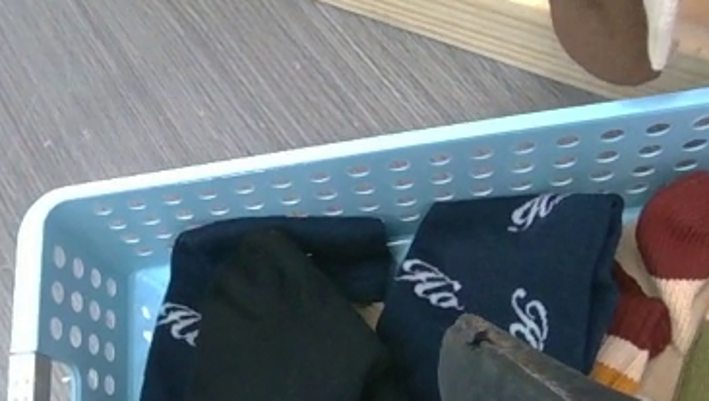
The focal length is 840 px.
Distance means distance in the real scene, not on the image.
How far off is the spot at x=533, y=107 from the spot at x=576, y=171? Answer in a sentence.
Answer:
The actual distance between the spot at x=576, y=171 and the spot at x=533, y=107 is close to 7.5cm.
Which is nearer to us in this shot, the spot at x=576, y=171 or the spot at x=533, y=107? Answer in a sentence.
Answer:
Weighing the spot at x=576, y=171 against the spot at x=533, y=107 for camera distance, the nearer is the spot at x=576, y=171.
How much distance separates the camera from the spot at x=24, y=289? Answer in a sentence.
Answer:
Along the camera's viewing axis, the spot at x=24, y=289 is 30.3cm out.
Work out how far the spot at x=332, y=219 is from the camera's viewpoint. Answer in a sentence.
Answer:
The distance between the lens and the spot at x=332, y=219 is 34.8cm.
Along the viewing direction, how far away is the spot at x=496, y=183? Answer in a sentence.
Answer:
In camera coordinates, the spot at x=496, y=183 has a depth of 33.4cm.
What is the Euclidean distance between the spot at x=332, y=219 and the spot at x=626, y=51? Answer in a sentence.
Answer:
Taking depth into account, the spot at x=332, y=219 and the spot at x=626, y=51 are 12.6cm apart.
dist the spot at x=24, y=289 to the spot at x=109, y=78? Answer in a sentence.
Answer:
The distance from the spot at x=24, y=289 to the spot at x=109, y=78 is 16.4cm.
i need the depth for the spot at x=109, y=78
Answer in a sentence.
Answer:
The spot at x=109, y=78 lies at roughly 43.4cm from the camera.
